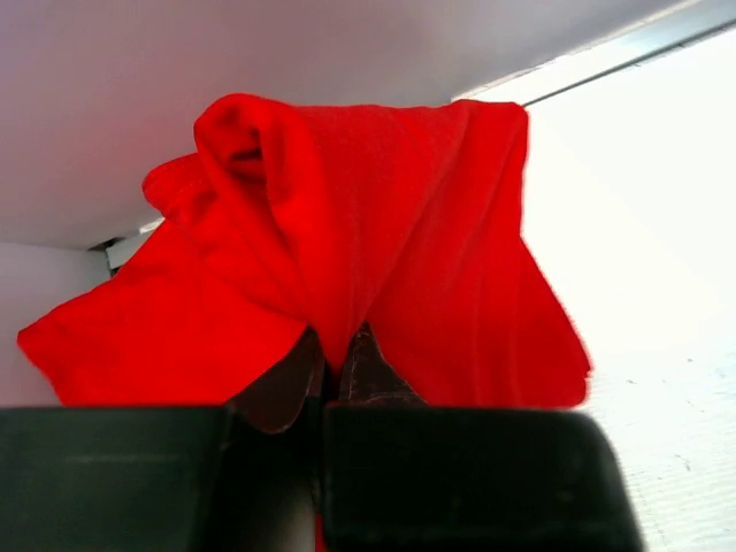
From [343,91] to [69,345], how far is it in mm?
277

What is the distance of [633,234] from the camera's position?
0.984 feet

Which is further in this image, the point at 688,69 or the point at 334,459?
the point at 688,69

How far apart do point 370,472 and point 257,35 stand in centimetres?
24.1

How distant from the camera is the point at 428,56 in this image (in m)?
0.29

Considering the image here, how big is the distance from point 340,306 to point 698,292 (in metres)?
0.28

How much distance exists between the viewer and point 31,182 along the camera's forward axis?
29.4cm

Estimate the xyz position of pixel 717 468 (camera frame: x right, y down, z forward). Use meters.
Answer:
(0.222, 0.117, 0.278)

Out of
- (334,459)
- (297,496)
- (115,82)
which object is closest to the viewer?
(334,459)

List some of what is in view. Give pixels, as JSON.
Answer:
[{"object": "red t-shirt", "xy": [380, 230]}]

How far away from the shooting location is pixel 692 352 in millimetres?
285

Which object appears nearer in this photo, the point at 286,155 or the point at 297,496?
the point at 297,496

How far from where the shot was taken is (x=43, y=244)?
0.40 meters

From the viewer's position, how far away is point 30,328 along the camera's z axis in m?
0.34

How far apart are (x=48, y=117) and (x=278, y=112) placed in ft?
0.62

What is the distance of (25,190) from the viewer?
0.990 feet

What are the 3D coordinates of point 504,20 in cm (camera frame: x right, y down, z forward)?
(8.8, -15.8, 27.2)

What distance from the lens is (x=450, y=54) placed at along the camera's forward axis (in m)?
0.29
